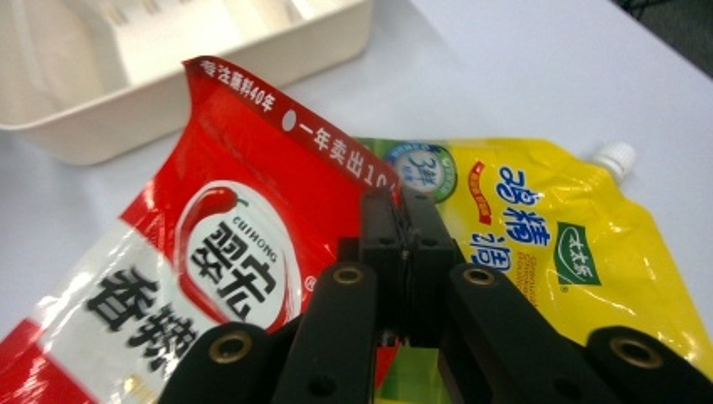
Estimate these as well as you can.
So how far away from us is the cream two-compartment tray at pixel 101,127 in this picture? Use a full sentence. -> From the lens, the cream two-compartment tray at pixel 101,127 is about 199 mm away.
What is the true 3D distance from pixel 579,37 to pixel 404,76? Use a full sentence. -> A straight line from pixel 579,37 to pixel 404,76 would be 135 mm long.
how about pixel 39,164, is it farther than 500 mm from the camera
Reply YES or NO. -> NO
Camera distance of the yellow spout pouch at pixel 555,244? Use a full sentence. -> The camera depth at the yellow spout pouch at pixel 555,244 is 181 mm.
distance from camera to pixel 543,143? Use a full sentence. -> From the viewpoint of this photo, pixel 543,143 is 213 mm away.
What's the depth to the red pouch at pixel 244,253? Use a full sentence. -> The z-distance from the camera to the red pouch at pixel 244,253 is 151 mm.
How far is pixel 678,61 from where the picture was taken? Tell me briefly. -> In camera coordinates, pixel 678,61 has a depth of 252 mm.
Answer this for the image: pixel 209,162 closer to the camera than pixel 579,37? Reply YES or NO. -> YES
